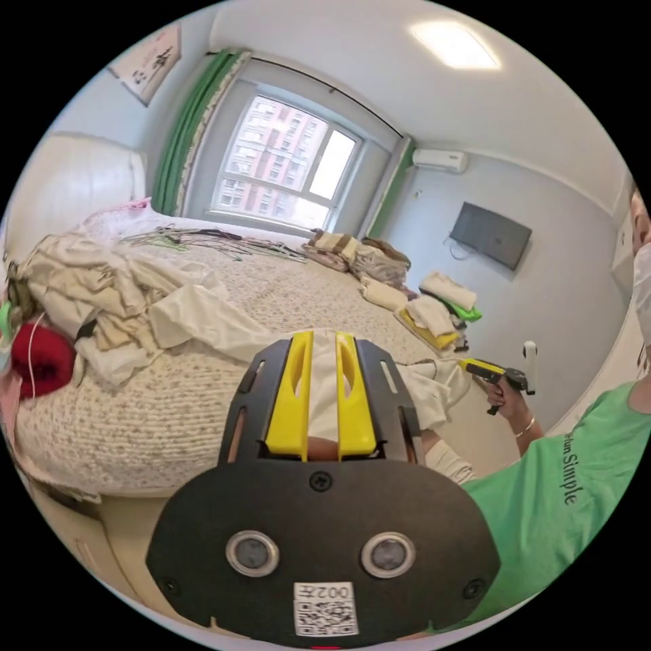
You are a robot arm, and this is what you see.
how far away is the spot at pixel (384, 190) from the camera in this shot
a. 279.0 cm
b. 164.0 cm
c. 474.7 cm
a
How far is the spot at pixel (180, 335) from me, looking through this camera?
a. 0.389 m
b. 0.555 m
a
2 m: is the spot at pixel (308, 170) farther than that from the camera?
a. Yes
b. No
a
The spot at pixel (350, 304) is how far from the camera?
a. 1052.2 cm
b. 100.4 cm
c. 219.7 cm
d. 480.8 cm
b
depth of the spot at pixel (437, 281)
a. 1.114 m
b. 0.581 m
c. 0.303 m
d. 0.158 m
a
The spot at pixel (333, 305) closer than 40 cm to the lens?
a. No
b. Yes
a
